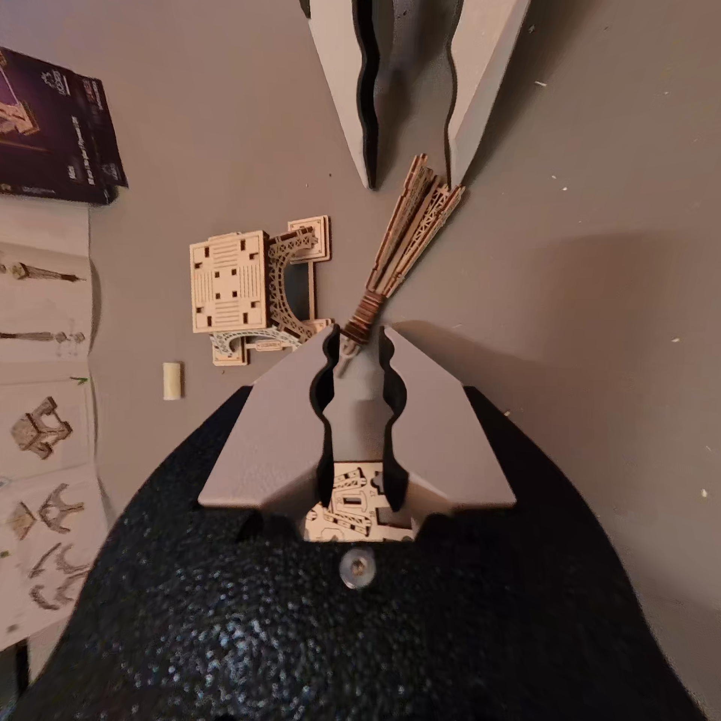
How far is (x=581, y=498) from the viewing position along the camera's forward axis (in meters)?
0.065

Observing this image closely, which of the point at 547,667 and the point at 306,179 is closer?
the point at 547,667

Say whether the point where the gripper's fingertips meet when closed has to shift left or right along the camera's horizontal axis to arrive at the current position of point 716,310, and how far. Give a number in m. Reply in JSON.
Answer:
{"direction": "right", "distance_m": 0.144}

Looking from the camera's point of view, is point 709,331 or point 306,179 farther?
point 306,179

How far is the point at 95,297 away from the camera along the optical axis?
23.6cm

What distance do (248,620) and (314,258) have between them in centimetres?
16.2

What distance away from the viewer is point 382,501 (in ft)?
0.544

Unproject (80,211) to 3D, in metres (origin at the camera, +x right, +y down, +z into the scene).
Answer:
(-0.215, -0.114, 0.232)

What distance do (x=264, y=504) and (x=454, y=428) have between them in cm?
5.0

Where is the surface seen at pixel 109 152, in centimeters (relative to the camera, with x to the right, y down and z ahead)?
(-18.3, -15.2, 22.1)

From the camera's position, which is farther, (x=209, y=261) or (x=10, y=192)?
(x=10, y=192)

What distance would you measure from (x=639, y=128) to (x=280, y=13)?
0.674ft

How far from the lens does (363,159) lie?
0.482 ft

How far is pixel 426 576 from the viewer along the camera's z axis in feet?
0.161

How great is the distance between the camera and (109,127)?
0.737ft

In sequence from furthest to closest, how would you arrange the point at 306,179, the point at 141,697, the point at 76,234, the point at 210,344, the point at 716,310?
1. the point at 76,234
2. the point at 210,344
3. the point at 306,179
4. the point at 716,310
5. the point at 141,697

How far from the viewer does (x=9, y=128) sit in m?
0.191

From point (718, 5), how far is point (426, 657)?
238 millimetres

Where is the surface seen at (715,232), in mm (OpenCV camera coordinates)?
(143, -52, 122)

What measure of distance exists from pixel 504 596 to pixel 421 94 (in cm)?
20.7

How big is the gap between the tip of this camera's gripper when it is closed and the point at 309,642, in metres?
0.123

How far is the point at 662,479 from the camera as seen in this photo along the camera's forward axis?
129 millimetres

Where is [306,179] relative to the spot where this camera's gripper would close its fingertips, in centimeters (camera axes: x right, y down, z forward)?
(-3.2, -9.2, 2.6)

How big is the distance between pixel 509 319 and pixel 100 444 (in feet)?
0.996

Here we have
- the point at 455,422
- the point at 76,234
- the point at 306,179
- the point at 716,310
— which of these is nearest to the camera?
the point at 455,422

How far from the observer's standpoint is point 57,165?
0.668ft

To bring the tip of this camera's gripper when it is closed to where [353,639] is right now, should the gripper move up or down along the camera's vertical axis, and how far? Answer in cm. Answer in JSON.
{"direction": "down", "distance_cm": 5.4}
